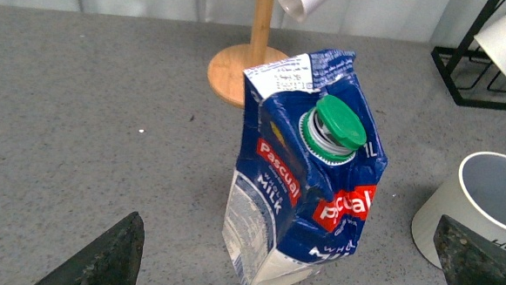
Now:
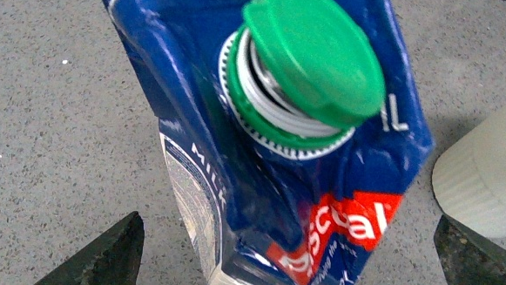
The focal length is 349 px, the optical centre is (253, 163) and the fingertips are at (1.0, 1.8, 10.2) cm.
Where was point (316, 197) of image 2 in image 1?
[337, 188]
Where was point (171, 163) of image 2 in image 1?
[235, 194]
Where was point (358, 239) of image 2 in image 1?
[357, 212]
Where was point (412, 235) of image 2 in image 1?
[397, 269]
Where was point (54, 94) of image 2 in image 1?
[133, 152]
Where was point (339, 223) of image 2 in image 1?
[347, 207]
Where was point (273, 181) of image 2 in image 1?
[321, 174]
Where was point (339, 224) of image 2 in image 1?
[347, 208]
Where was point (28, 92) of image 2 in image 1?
[114, 150]
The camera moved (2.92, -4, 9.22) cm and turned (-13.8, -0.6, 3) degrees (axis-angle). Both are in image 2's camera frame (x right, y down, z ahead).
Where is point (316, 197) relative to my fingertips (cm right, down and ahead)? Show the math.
Match in image 1: (337, 188)
Lens distortion: small
With the camera's turn undone = (337, 188) rotated by (13.8, 0.6, -3) degrees = (341, 99)
Shift in y = 99 - 197 = -98 px
Pixels from centre = 99 - 163 = -64 px
Depth = (focal length · move down - pixels from centre · move ahead) / shift = (349 · (-4) - (-64) · 9.22) / (-98) = (-1396 - (-590.08)) / (-98) = -805.92 / (-98) = 8.2 cm
Right of the camera = (x - centre x) · depth / focal length = (316 - 253) · 8.2 / 349 = 1.5 cm
Down from the camera = (y - centre y) · depth / focal length = (197 - 163) · 8.2 / 349 = 0.8 cm
Offset = (right, down, depth) - fingertips = (1.5, 0.8, 8.2) - (1.0, 1.8, 10.2) = (0.5, -1.0, -2.0) cm
If I closed now, would that point be between the fingertips? no
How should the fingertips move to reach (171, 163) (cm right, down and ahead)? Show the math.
Match in image 1: (235, 194)
Lens distortion: small
With the camera's turn undone = (235, 194) rotated by (13.8, 0.6, -3) degrees = (238, 110)
Shift in x = 238 - 171 = 67 px
Pixels from centre = 238 - 253 = -15 px
Depth = (focal length · move right - pixels from centre · move ahead) / shift = (349 · 2.92 - (-15) · 9.22) / 67 = (1019.08 - (-138.3)) / 67 = 1157.38 / 67 = 17.3 cm
Right of the camera = (x - centre x) · depth / focal length = (171 - 253) · 17.3 / 349 = -4.1 cm
Down from the camera = (y - centre y) · depth / focal length = (163 - 163) · 17.3 / 349 = 0.0 cm
Offset = (right, down, depth) - fingertips = (-4.1, 0.0, 17.3) - (1.0, 1.8, 10.2) = (-5.1, -1.8, 7.1) cm
If I closed now, would that point be between the fingertips? no
